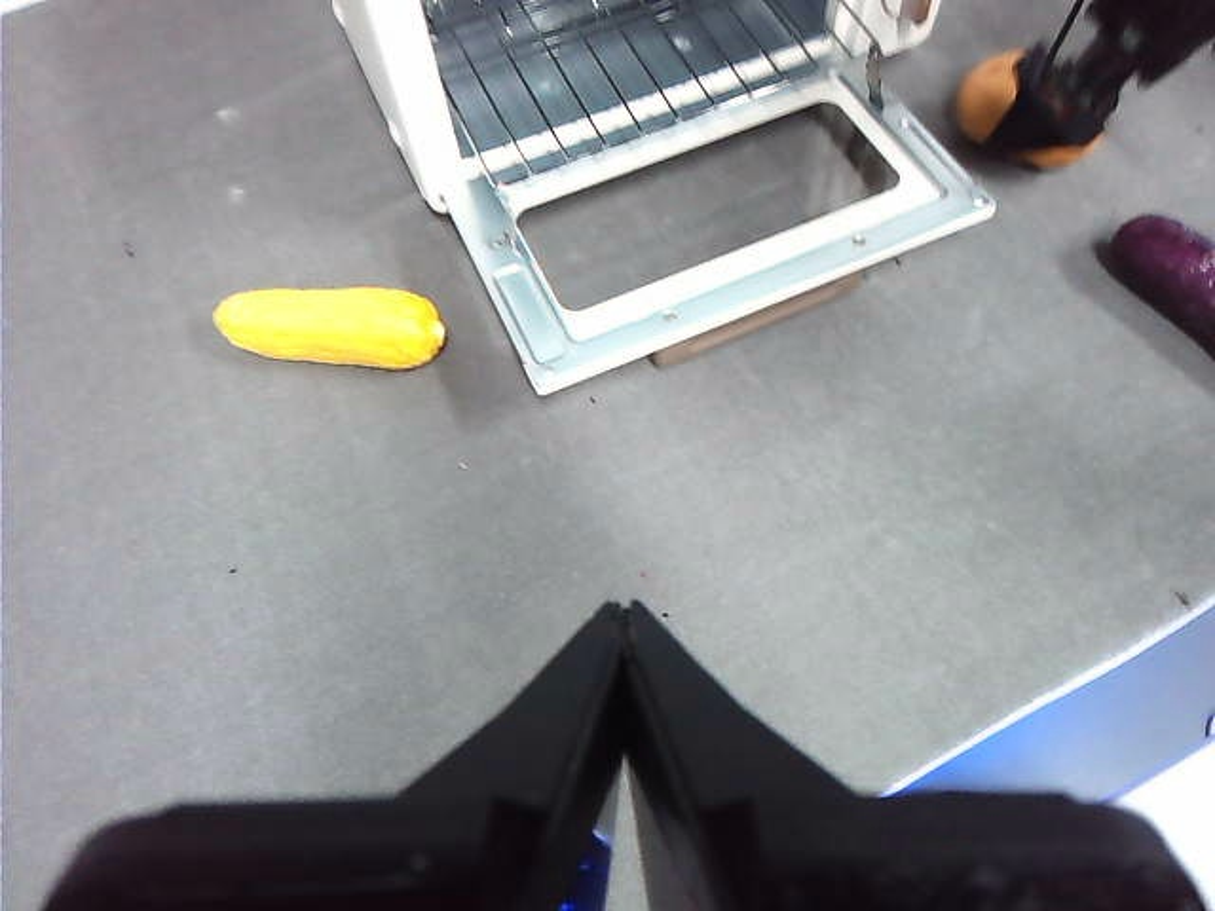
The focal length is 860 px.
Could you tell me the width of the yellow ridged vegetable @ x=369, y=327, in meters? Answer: 0.041 meters
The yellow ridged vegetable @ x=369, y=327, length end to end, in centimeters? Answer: 13.5 centimeters
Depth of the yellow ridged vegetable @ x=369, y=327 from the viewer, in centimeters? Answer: 48.9 centimeters
